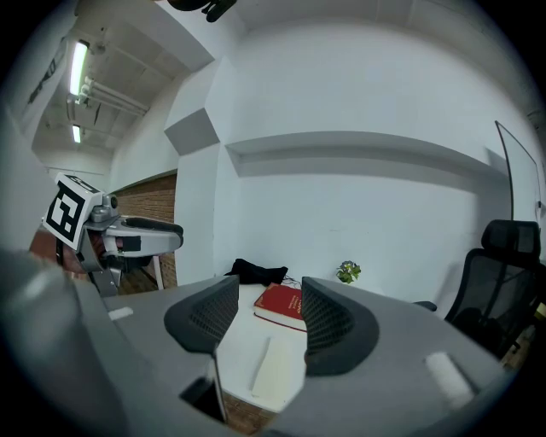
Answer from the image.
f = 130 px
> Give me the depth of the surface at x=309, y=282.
8.5 centimetres
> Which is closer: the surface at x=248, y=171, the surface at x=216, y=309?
the surface at x=216, y=309
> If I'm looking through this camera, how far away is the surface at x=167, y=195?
107.5 centimetres
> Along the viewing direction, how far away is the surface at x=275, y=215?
68.9 centimetres
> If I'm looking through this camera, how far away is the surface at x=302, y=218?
64.1 centimetres
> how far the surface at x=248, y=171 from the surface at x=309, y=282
74.5 centimetres
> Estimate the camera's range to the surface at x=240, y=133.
58.1 centimetres
